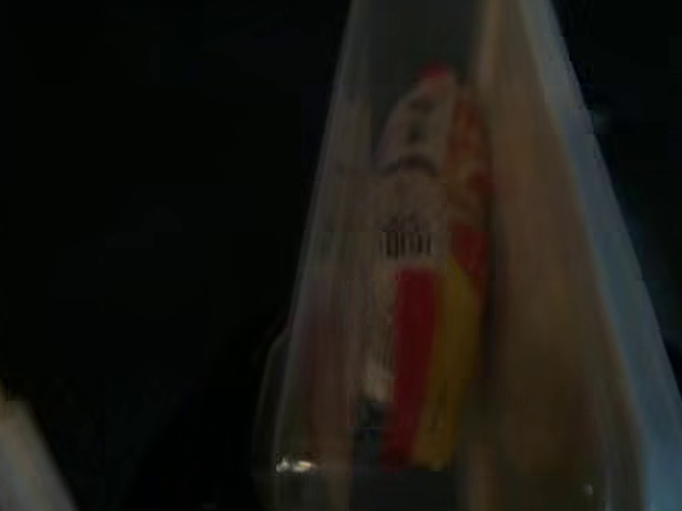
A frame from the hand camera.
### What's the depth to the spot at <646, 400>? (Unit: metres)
Approximately 0.072 m.

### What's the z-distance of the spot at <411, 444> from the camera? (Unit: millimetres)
93 mm or so.

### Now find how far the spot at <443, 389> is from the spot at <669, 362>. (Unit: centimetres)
About 3.7 cm.

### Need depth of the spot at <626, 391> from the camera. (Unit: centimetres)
7.3 cm.

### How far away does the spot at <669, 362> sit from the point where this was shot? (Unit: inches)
Estimated at 3.0 in.

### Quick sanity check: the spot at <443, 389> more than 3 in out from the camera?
Yes

